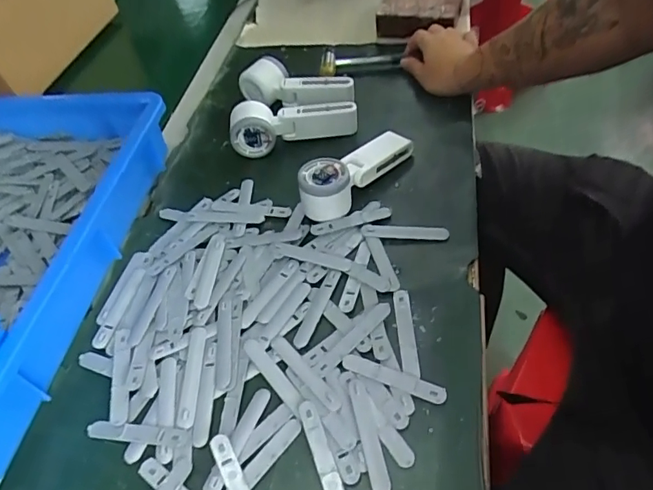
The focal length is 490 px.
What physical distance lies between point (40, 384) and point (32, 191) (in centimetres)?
26.4

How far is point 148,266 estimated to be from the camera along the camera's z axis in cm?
54.4

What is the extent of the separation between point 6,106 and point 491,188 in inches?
25.05

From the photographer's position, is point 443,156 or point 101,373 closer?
point 101,373

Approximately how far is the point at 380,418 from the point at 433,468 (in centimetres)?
5.6

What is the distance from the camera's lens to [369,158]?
0.590m

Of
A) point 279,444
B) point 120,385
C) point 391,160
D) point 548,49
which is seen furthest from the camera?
point 391,160

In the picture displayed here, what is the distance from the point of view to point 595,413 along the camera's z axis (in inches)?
18.50

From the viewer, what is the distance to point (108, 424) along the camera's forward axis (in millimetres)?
445

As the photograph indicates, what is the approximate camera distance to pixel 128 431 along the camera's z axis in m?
0.437

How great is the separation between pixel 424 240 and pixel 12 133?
1.795 feet

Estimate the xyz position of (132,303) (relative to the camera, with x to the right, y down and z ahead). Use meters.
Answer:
(-0.200, 0.060, 0.515)

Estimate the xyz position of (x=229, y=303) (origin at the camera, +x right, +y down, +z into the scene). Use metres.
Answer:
(-0.097, 0.059, 0.499)

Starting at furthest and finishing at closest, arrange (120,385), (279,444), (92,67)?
1. (92,67)
2. (120,385)
3. (279,444)

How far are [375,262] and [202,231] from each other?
7.95 inches

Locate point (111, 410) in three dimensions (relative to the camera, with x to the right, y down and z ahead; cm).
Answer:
(-19.3, 14.8, 45.2)

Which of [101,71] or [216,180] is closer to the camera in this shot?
[216,180]

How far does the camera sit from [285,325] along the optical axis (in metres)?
0.486

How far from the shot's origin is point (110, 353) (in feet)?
1.591

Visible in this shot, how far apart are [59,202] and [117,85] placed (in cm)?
77.4

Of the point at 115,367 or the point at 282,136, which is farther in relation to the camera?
the point at 282,136

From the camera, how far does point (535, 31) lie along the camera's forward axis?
544 mm

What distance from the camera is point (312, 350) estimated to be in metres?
0.464
